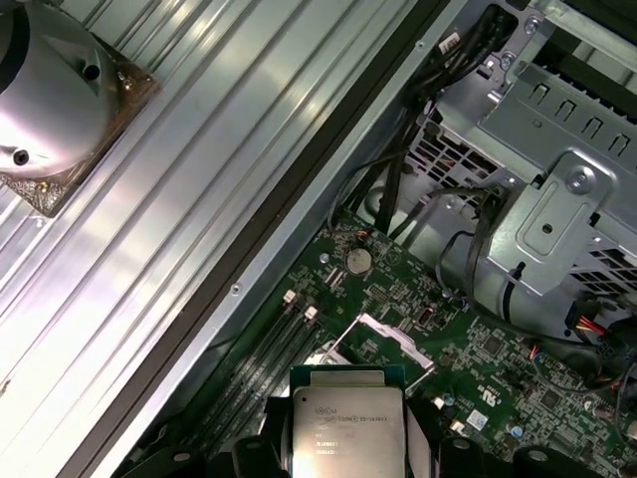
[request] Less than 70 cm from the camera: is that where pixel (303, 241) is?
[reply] Yep.
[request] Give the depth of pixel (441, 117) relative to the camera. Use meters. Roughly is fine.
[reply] 0.25 m, roughly.
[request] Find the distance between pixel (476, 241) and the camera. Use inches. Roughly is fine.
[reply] Looks like 10 in.
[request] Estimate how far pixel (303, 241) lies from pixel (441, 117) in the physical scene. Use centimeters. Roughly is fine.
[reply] Somewhere around 13 cm.
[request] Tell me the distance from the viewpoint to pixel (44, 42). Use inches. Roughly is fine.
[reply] Its depth is about 11 in.
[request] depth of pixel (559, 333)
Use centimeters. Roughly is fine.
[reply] 32 cm, roughly.
